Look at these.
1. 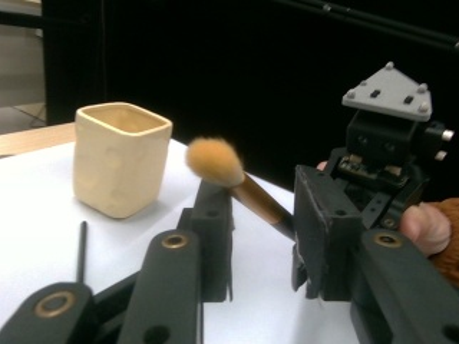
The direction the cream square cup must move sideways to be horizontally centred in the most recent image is right.
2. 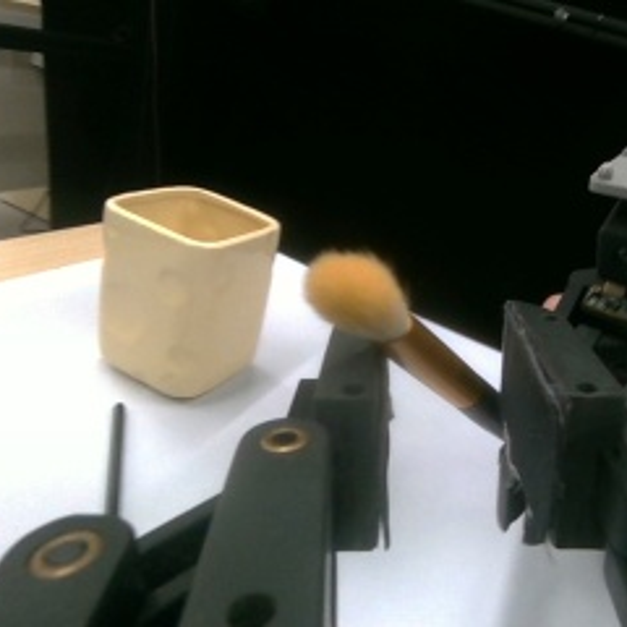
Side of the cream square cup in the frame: left.
